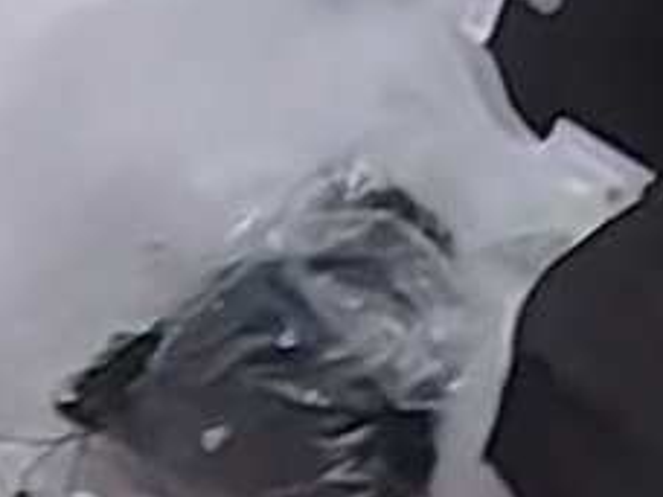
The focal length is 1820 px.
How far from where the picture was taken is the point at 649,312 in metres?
0.535

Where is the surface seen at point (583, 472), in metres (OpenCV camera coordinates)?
(0.069, 0.062, 0.505)

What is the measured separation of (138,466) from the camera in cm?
51.2

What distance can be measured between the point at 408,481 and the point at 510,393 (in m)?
0.038

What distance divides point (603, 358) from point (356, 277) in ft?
0.245

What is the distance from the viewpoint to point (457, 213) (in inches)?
22.80

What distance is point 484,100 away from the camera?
591mm

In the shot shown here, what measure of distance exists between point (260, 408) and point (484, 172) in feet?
0.413

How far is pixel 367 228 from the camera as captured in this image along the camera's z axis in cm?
51.2

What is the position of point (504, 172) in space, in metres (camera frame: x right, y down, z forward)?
(0.055, -0.024, 0.588)

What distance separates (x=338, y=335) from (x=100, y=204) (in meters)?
0.085

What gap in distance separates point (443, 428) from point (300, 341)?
0.169 feet

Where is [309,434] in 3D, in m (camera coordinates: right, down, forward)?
(-0.006, 0.052, 0.508)

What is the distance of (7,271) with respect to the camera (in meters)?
0.522

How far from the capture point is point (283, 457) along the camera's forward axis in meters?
0.508

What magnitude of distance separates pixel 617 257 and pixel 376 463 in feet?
0.322

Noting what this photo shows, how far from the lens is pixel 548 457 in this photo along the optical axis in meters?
0.506

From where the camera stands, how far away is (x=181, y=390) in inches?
19.85
